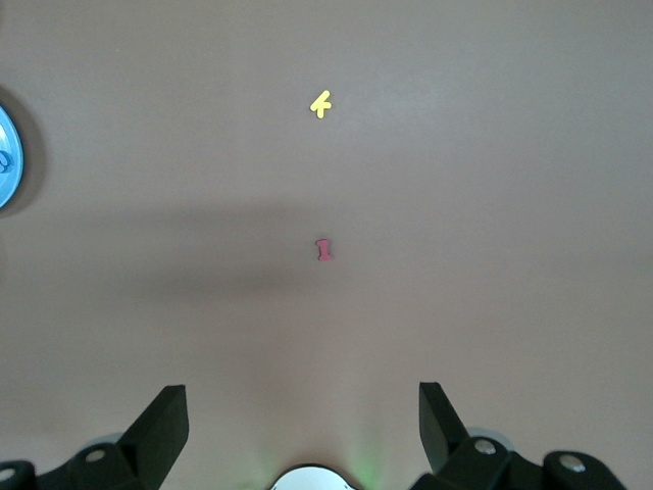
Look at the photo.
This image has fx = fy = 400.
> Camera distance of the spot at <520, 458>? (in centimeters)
About 10.4 centimeters.
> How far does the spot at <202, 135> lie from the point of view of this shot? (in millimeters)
About 552 millimeters.
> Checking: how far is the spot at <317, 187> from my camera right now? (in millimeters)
About 572 millimeters.
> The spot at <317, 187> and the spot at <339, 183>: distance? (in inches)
About 1.2 inches.
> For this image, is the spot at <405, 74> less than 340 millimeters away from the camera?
No.
